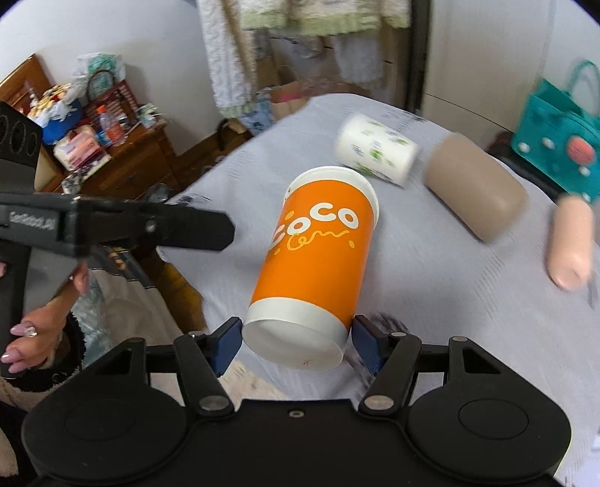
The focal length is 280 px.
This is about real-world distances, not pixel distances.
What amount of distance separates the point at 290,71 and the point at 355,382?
4.712 feet

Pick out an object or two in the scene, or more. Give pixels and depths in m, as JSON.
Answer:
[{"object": "grey tablecloth", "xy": [469, 318], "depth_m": 0.217}]

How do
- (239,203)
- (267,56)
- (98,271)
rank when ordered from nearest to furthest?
(239,203) < (98,271) < (267,56)

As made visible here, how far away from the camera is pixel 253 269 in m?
0.27

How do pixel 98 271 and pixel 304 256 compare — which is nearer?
pixel 304 256

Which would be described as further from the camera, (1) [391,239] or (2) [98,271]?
(2) [98,271]

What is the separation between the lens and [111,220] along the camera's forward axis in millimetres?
82

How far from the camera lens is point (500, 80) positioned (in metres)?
0.52

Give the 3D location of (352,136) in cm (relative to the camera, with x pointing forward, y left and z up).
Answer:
(27.6, -6.2, 13.3)

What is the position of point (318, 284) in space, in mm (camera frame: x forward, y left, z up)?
(132, -11, -12)

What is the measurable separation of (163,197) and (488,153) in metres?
1.12

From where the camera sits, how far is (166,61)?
96.9 centimetres

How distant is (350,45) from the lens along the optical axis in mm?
733

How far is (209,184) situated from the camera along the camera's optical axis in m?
0.34

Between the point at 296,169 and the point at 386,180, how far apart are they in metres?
0.11

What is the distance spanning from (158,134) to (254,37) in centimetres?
49.0

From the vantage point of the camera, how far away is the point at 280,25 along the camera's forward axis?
442mm

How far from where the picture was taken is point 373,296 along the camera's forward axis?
0.24 m
